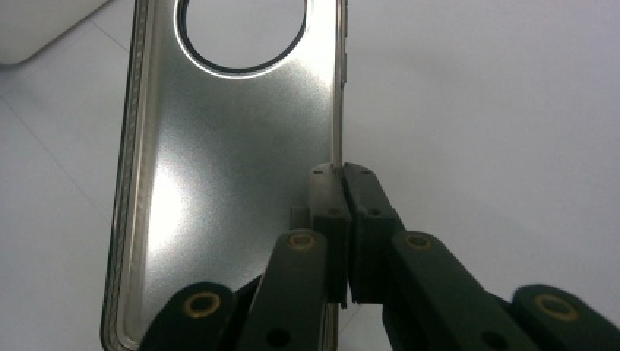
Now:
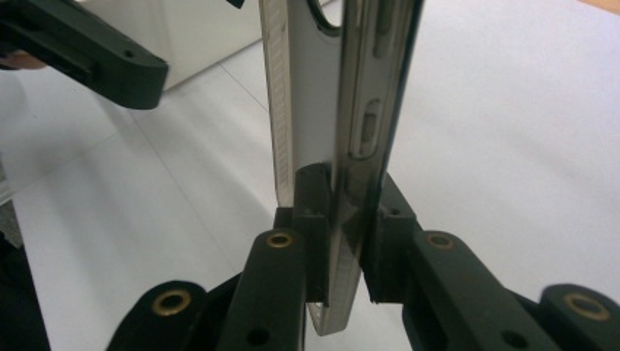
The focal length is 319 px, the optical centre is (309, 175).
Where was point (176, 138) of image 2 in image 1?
[47, 108]
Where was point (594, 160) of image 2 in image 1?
[469, 62]
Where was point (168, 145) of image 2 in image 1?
[40, 117]
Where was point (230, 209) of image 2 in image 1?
[109, 173]
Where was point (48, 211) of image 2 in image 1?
out of view
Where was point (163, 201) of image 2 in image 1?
[38, 176]
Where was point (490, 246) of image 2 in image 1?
[367, 164]
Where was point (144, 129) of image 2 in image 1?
[10, 104]
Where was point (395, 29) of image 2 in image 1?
moved
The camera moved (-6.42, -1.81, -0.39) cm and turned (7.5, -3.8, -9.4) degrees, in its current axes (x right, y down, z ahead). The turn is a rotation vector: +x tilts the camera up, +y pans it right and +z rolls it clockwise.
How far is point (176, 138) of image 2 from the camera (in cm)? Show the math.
Match in image 1: (47, 108)
Lens distortion: small
With the camera's turn undone = (47, 108) rotated by (-7.5, 3.8, 9.4) degrees = (96, 116)
Shift in x = 96 - 176 = -80 px
Pixels from centre = 96 - 309 = -213 px
Depth = (focal length * move right - pixels from centre * move ahead) / shift = (319 * (-6.42) - (-213) * (-0.39)) / (-80) = (-2047.98 - 83.07) / (-80) = -2131.05 / (-80) = 26.6 cm
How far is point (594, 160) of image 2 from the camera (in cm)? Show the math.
Match in image 1: (469, 62)
Lens distortion: small
With the camera's turn undone = (469, 62) rotated by (-7.5, 3.8, 9.4) degrees = (504, 133)
Shift in x = 504 - 594 = -90 px
Pixels from centre = 504 - 309 = 195 px
Depth = (focal length * move right - pixels from centre * move ahead) / shift = (319 * (-6.42) - 195 * (-0.39)) / (-90) = (-2047.98 - (-76.05)) / (-90) = -1971.93 / (-90) = 21.9 cm
